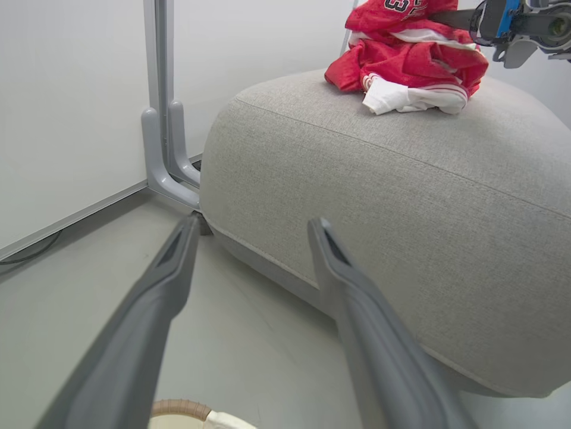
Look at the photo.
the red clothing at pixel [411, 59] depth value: 0.363 metres
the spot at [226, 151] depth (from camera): 0.425 metres
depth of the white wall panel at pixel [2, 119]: 0.353 metres
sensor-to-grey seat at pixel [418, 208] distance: 0.319 metres
